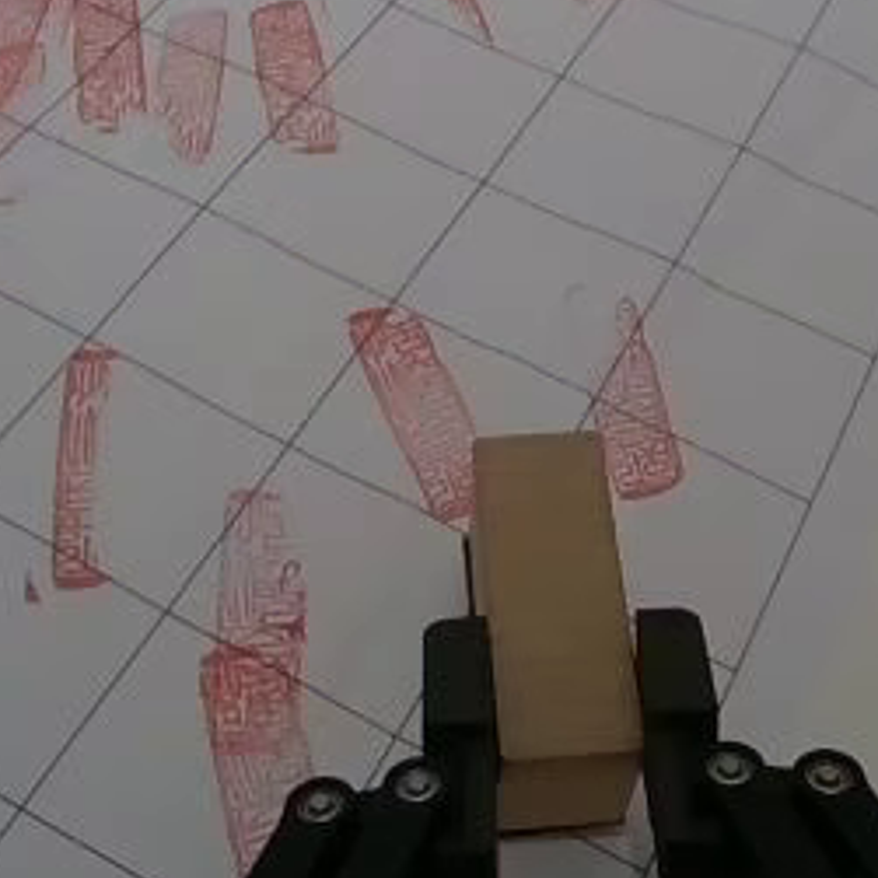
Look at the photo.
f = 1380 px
Q1. Can you tell how far the stamp at pixel (554, 582) is from the camera?
A1. 6.6 in

Q2. The stamp at pixel (554, 582): how long?
A2. 1.9 in

Q3. how wide the stamp at pixel (554, 582) is?
A3. 0.7 in

